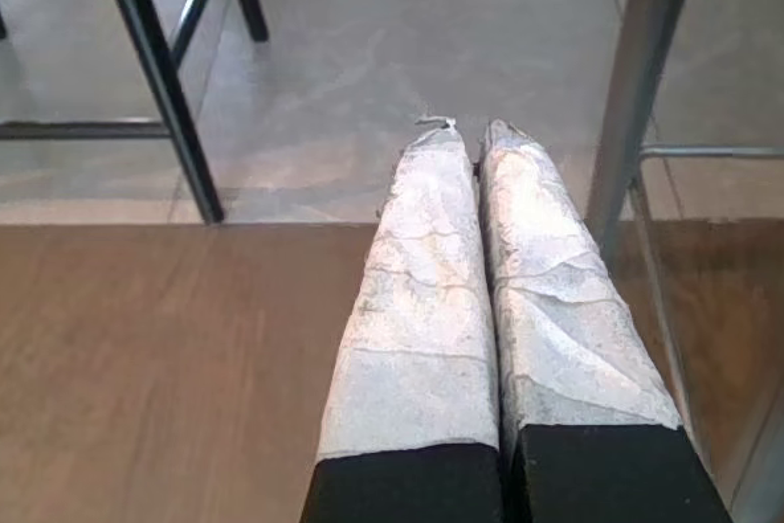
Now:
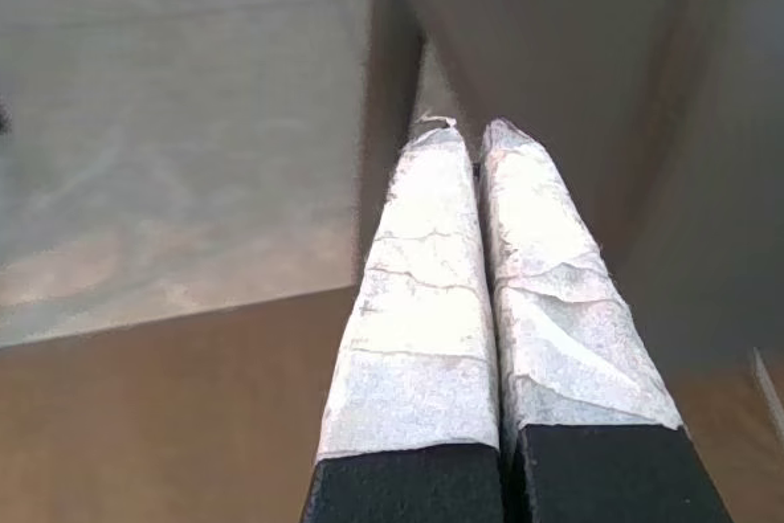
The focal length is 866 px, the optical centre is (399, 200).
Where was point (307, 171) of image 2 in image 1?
[549, 108]
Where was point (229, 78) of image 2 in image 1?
[482, 16]
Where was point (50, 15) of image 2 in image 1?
out of view
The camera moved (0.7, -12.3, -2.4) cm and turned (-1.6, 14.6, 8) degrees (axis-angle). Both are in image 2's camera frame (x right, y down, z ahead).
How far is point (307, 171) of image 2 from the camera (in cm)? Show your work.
In image 1: (549, 108)
Lens distortion: small
With the camera's turn undone = (549, 108) rotated by (1.6, -14.6, -8) degrees = (312, 80)
Disparity in y = 80 - 171 = -91 px
Pixels from centre = 80 - 200 = -120 px
Depth = (focal length * move down - pixels from centre * move ahead) / disparity = (866 * (-12.3) - (-120) * (-2.4)) / (-91) = (-10651.8 - 288) / (-91) = -10939.8 / (-91) = 120.2 cm
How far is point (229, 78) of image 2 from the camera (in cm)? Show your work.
In image 1: (482, 16)
Lens distortion: small
With the camera's turn undone = (482, 16) rotated by (1.6, -14.6, -8) degrees = (232, -6)
Disparity in y = -6 - 78 = -84 px
Pixels from centre = -6 - 200 = -206 px
Depth = (focal length * move down - pixels from centre * move ahead) / disparity = (866 * (-12.3) - (-206) * (-2.4)) / (-84) = (-10651.8 - 494.4) / (-84) = -11146.2 / (-84) = 132.7 cm
